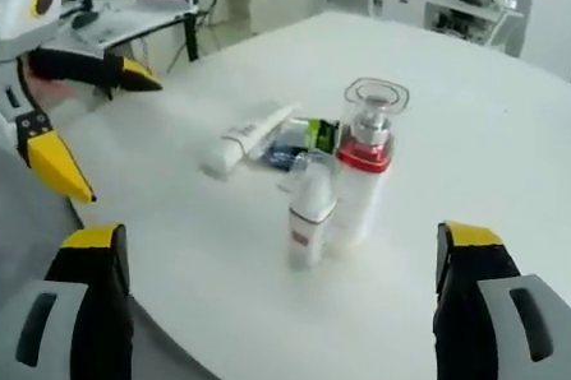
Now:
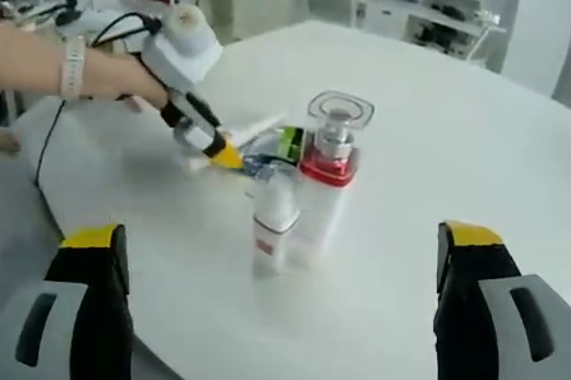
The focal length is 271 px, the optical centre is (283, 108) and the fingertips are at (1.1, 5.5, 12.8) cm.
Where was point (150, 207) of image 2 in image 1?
[178, 203]
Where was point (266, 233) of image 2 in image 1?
[302, 224]
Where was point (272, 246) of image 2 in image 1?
[308, 237]
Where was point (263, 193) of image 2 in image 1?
[299, 183]
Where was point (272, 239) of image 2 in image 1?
[308, 229]
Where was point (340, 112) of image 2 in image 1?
[377, 98]
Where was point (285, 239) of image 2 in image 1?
[322, 229]
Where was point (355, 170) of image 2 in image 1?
[391, 156]
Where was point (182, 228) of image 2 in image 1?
[212, 222]
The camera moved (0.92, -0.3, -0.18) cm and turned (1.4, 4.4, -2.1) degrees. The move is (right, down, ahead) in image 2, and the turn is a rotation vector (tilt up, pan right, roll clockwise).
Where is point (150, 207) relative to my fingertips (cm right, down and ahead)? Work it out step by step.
Same point in image 1: (178, 203)
Lens distortion: too large to triangulate
Estimated depth ≈ 27.1 cm
Right of the camera ≈ -15.3 cm
Down from the camera ≈ 11.5 cm
Offset = (right, down, depth) - fingertips = (-15.3, 11.5, 27.1) - (1.1, 5.5, 12.8) = (-16.4, 6.0, 14.3) cm
Would the fingertips close on that exact spot? no
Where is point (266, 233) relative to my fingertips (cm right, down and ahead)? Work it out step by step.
Same point in image 1: (302, 224)
Lens distortion: too large to triangulate
Estimated depth ≈ 18.2 cm
Right of the camera ≈ -1.2 cm
Down from the camera ≈ 9.2 cm
Offset = (right, down, depth) - fingertips = (-1.2, 9.2, 18.2) - (1.1, 5.5, 12.8) = (-2.3, 3.7, 5.4) cm
Would the fingertips close on that exact spot? no
